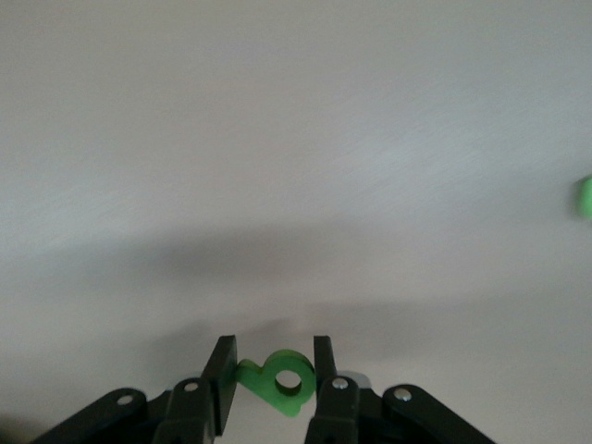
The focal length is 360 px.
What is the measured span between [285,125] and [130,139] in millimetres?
94

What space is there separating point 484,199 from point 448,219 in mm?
23

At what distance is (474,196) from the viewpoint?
20.4 centimetres

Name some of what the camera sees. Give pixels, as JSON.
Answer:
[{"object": "green letter", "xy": [280, 379]}]

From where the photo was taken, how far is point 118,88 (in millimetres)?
214

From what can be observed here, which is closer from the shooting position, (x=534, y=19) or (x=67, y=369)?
(x=534, y=19)

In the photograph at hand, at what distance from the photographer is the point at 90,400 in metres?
0.22

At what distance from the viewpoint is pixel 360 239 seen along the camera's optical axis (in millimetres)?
209

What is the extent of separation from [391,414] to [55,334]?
216mm

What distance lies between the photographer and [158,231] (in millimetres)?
216

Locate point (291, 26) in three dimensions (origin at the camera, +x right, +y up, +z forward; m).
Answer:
(-0.004, 0.114, 0.206)

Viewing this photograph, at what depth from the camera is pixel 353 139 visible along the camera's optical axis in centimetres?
20.7

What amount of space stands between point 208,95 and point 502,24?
172 millimetres

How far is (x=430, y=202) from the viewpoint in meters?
0.21

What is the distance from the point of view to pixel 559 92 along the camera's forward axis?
0.654ft

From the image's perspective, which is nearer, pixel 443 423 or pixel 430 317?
pixel 443 423

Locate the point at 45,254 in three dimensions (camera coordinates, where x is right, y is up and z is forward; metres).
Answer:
(-0.157, -0.020, 0.220)
